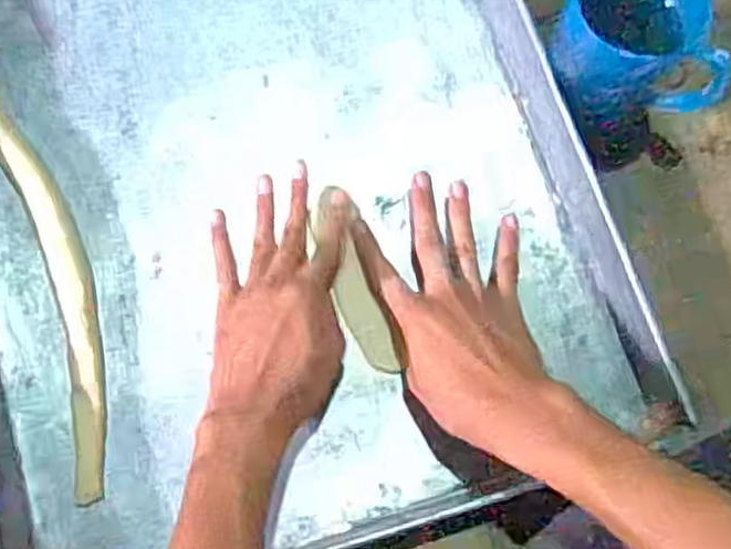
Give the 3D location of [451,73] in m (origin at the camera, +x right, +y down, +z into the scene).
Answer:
(0.062, -0.146, 0.565)

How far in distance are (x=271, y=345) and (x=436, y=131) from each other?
0.202m

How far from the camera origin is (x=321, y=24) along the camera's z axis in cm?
56.9

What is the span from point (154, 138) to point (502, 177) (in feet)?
0.814

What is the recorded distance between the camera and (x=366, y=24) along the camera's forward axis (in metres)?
0.572

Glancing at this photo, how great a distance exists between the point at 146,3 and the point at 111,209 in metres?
0.161

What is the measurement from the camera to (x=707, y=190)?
22.21 inches

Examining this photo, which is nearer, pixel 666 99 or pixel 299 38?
pixel 666 99

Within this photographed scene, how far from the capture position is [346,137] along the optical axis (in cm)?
55.4

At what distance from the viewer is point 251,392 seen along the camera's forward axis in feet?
1.466

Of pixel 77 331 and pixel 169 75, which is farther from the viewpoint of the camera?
pixel 169 75

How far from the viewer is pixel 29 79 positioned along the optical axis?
0.530m

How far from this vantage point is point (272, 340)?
469 mm

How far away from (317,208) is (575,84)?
0.186 meters

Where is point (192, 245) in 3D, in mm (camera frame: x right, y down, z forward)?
(-120, -21, 533)

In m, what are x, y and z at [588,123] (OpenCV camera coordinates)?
(0.143, -0.098, 0.512)

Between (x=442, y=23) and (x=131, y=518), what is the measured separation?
404mm

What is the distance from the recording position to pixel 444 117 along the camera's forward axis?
0.561 metres

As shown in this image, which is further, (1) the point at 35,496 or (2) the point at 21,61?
(2) the point at 21,61

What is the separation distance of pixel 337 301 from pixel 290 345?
0.244ft

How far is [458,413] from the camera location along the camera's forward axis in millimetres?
452
